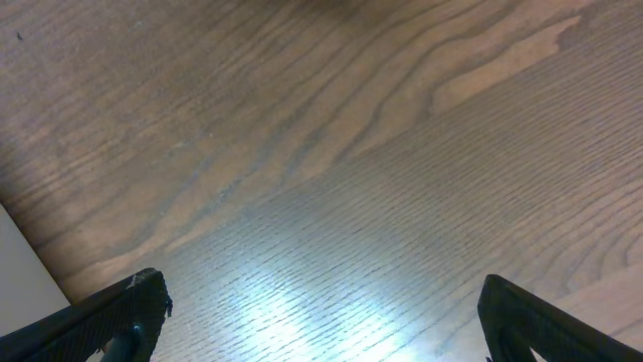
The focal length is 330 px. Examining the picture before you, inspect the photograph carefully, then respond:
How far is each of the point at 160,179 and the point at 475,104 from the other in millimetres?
236

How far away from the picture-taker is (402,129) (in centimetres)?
23.7

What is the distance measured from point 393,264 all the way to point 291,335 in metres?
0.099

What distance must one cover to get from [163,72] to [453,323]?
29.2 centimetres

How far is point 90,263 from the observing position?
9.67 inches

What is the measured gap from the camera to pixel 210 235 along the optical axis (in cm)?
24.5

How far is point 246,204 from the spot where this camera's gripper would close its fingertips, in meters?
0.158

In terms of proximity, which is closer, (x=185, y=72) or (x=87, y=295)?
(x=185, y=72)

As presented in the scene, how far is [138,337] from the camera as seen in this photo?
8.3 cm

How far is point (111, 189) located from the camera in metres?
0.237

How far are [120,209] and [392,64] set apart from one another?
22.4cm

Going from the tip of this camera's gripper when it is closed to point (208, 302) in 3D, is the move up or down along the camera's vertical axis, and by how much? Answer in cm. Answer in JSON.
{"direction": "down", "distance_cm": 6.1}

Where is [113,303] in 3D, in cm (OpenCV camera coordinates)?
(-4.7, 2.8, 7.4)

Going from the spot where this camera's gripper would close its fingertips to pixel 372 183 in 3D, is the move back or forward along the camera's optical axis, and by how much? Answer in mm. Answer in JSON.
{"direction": "forward", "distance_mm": 148}

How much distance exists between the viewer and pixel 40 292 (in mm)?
231

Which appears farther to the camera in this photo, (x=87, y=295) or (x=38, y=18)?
(x=87, y=295)

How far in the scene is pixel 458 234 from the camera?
251mm

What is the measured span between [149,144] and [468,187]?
0.237 m

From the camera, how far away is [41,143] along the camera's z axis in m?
0.231

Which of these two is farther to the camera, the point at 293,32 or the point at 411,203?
the point at 411,203

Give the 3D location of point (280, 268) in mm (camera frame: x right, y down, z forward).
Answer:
(-29, 69, 251)

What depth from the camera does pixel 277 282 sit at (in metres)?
0.253

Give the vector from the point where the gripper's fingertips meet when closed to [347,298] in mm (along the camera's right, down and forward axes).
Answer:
(23, 58, 162)

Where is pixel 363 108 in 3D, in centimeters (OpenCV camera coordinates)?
(3.2, -5.1, 23.4)

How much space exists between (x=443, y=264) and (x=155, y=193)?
0.226 m
